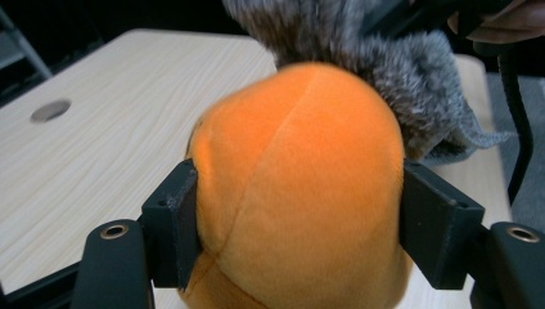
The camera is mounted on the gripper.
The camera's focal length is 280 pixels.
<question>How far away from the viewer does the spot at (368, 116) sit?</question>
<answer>approximately 3.3 inches</answer>
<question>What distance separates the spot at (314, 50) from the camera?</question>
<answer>approximately 4.6 inches</answer>
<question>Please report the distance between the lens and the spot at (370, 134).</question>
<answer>approximately 3.3 inches</answer>
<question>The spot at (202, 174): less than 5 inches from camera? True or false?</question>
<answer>true</answer>
